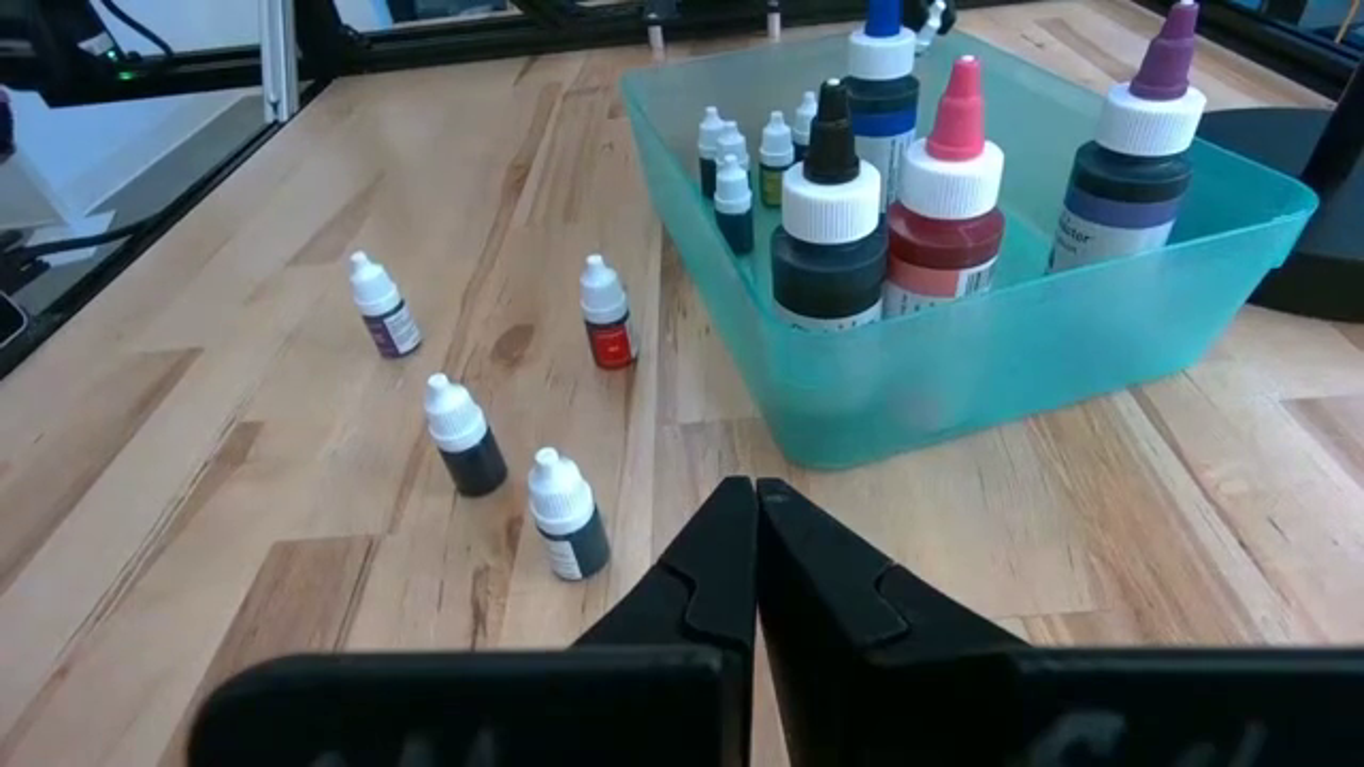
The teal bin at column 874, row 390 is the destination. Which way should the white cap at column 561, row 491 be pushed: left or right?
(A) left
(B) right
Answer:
B
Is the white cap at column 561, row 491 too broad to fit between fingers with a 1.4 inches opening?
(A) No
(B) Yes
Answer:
A
